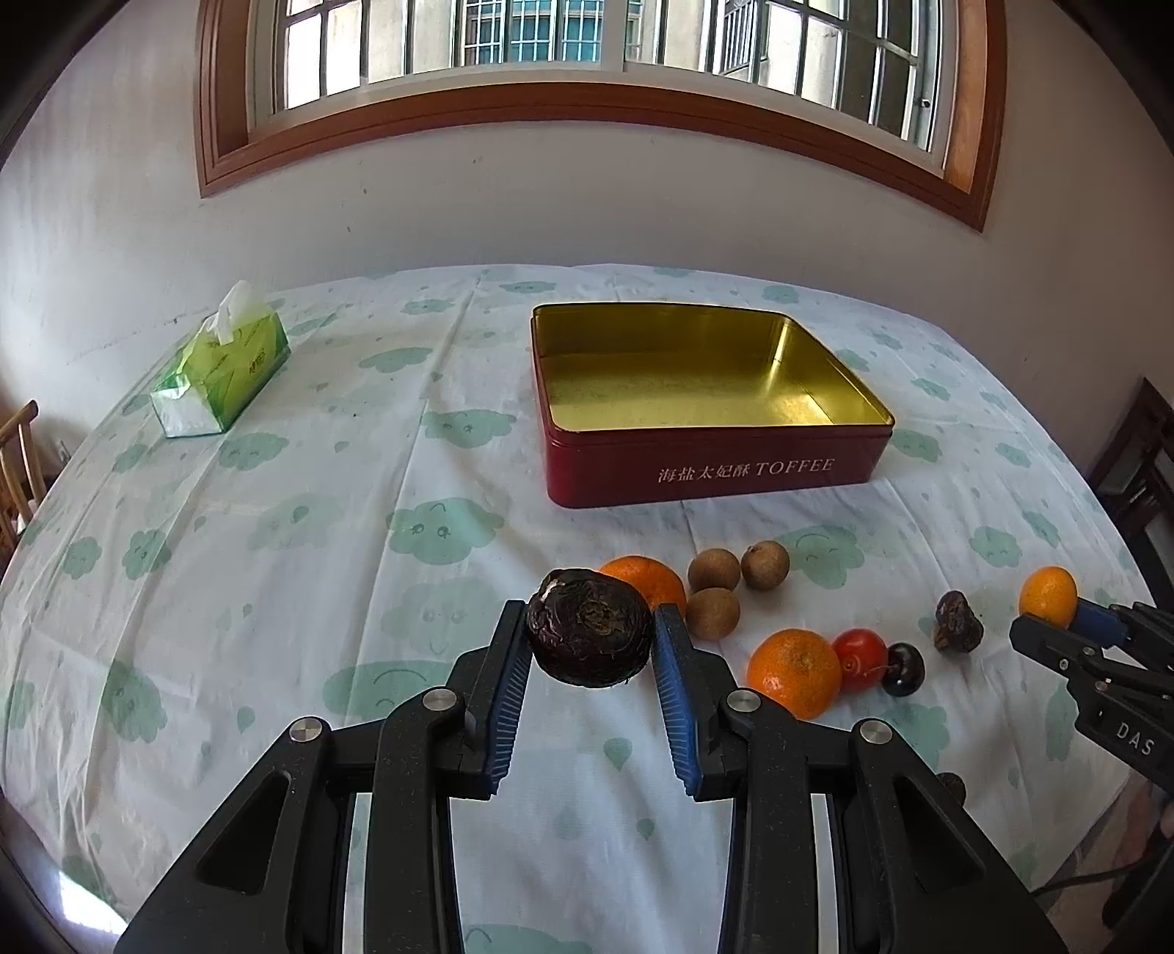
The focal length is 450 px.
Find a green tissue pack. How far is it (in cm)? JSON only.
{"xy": [226, 362], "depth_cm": 28.5}
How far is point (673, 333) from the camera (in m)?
0.368
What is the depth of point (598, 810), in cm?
14.2
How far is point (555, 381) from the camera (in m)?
0.345
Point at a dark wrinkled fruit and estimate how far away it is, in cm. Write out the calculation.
Pixel: (588, 624)
Edge pixels: (590, 570), (590, 687)
Size in the image = 687 - 570 = 117 px
Actual size: about 3.0 cm
Distance from the camera = focal length * actual size / size in the image = 450 * 3.0 / 117 = 11.5 cm
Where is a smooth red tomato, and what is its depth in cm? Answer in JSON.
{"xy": [862, 650], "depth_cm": 16.6}
